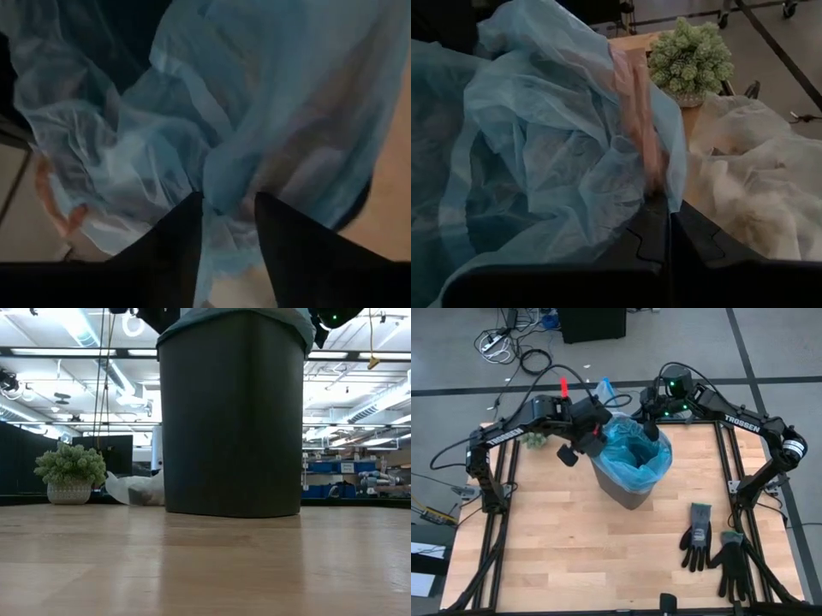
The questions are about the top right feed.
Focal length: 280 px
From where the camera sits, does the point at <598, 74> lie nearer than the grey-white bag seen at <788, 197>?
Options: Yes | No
Yes
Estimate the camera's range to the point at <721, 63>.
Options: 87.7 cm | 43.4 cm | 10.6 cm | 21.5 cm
43.4 cm
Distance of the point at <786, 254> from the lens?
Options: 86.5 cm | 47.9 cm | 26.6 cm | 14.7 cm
26.6 cm
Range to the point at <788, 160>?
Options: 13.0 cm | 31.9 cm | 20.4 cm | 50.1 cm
31.9 cm
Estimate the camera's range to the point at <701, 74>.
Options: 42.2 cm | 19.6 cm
42.2 cm
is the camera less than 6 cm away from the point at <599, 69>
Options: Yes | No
No
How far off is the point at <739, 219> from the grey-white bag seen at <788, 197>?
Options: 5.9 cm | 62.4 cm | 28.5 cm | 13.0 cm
5.9 cm
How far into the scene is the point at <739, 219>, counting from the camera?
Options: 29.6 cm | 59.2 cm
29.6 cm
